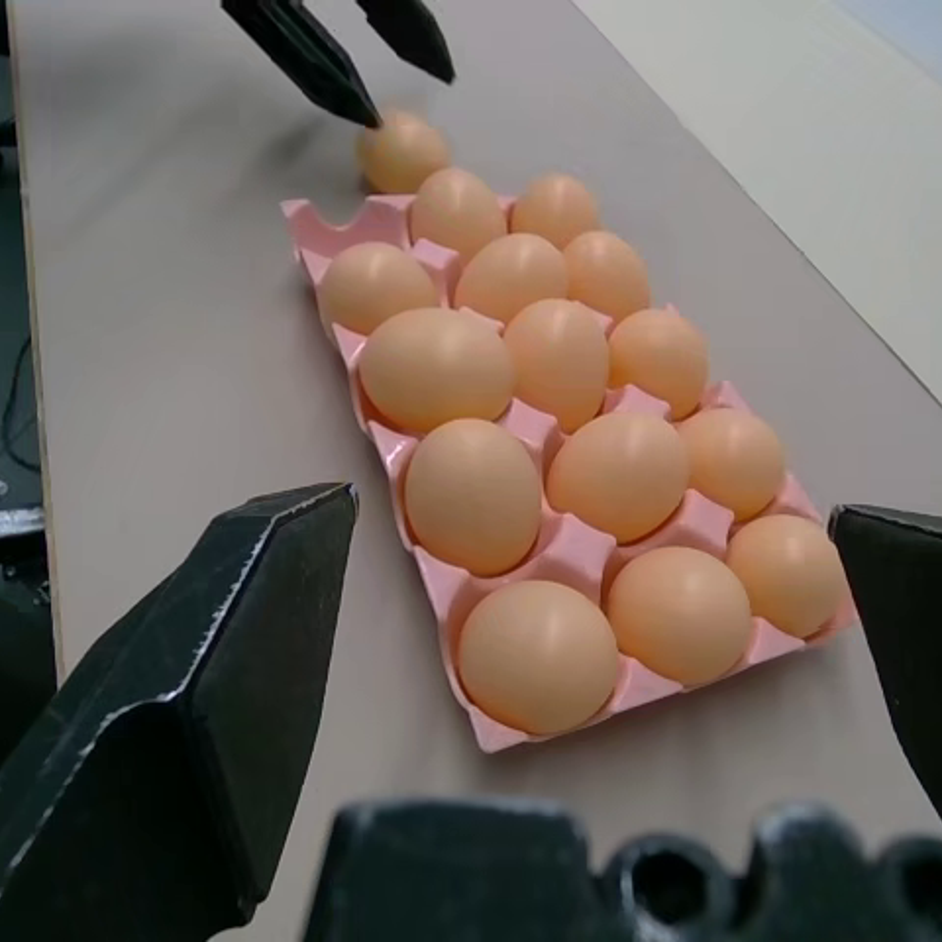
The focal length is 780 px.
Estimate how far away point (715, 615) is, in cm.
21.2
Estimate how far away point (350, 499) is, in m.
0.102
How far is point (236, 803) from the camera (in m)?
0.062
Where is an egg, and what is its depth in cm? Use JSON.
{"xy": [538, 658], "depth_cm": 19.2}
